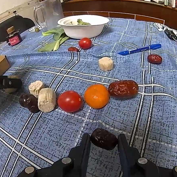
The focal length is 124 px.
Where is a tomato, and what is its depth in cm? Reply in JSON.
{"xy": [69, 101], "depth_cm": 15.3}
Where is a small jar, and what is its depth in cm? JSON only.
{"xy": [13, 39], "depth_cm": 36.9}
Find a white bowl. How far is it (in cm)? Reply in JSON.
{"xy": [83, 26], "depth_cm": 26.3}
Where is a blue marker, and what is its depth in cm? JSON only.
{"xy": [139, 49], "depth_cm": 25.9}
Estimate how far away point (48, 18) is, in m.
0.35
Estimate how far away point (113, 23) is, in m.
0.39
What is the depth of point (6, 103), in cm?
18.7
